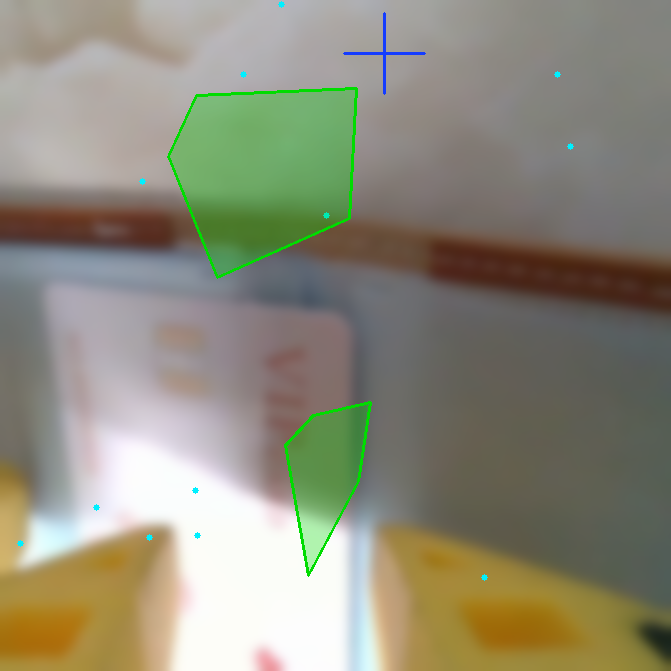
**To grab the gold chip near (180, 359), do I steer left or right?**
Left

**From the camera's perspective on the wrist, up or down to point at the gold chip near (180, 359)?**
Up

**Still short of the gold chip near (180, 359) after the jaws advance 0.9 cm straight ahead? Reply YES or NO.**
YES

